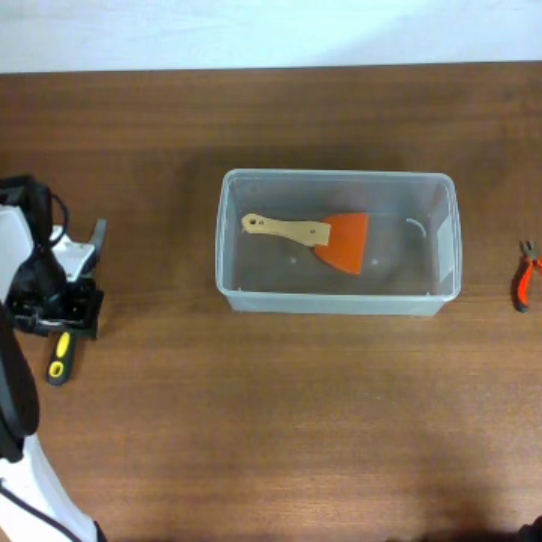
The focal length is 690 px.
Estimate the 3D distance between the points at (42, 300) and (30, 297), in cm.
1.4
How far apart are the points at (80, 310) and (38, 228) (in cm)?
15.3
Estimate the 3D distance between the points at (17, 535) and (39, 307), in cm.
28.7
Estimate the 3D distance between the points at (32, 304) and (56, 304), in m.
0.027
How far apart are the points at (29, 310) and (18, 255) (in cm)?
19.2
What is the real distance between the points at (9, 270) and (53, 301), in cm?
19.0
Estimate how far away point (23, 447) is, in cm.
53.8
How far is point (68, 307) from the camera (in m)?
0.840
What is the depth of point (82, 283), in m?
0.859
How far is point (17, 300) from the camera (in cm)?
84.6
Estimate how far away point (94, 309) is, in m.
0.862
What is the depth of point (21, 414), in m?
0.516
